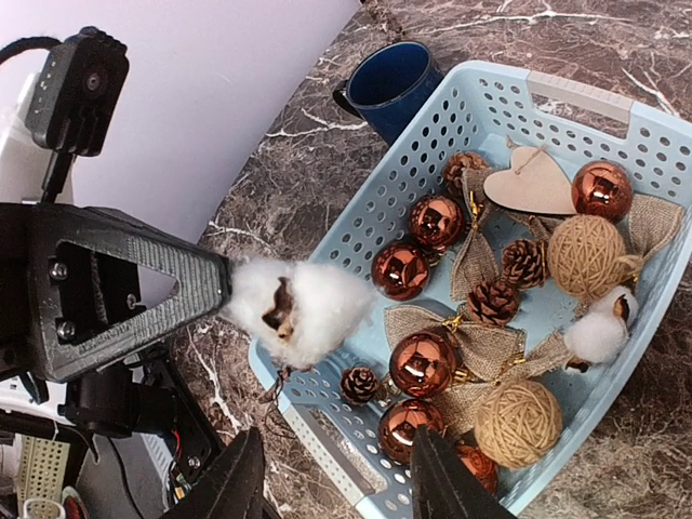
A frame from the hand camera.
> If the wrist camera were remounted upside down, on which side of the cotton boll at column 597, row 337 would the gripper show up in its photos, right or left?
right
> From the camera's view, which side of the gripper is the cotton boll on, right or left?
right
